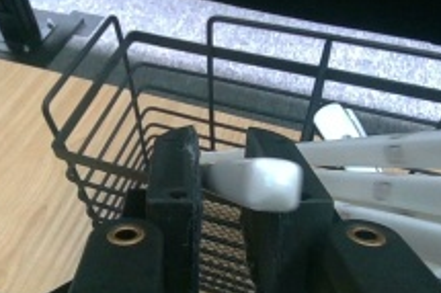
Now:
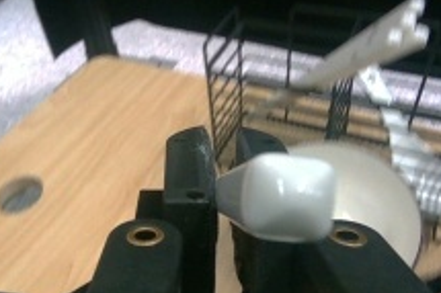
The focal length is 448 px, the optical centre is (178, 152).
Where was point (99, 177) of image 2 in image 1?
out of view
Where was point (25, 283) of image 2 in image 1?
out of view
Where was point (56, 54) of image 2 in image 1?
out of view
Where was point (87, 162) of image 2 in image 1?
out of view
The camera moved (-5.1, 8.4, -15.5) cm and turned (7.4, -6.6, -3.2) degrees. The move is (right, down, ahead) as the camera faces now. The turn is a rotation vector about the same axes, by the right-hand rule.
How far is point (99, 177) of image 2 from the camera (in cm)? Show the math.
Match in image 1: out of view, so can't triangulate
Estimated depth ≈ 45.9 cm
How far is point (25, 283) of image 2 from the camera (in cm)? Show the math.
Match in image 1: out of view, so can't triangulate
Estimated depth ≈ 37.7 cm
